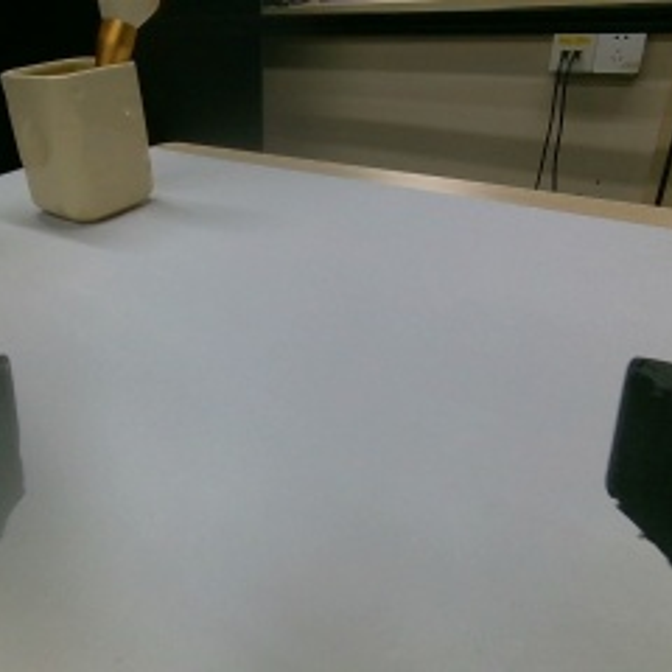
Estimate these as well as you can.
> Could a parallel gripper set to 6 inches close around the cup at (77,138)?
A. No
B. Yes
B
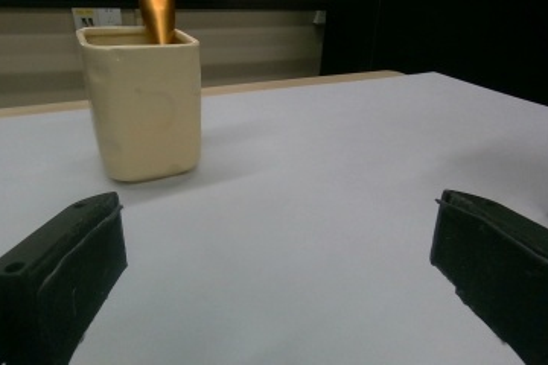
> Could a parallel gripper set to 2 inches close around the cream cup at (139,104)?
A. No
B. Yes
A
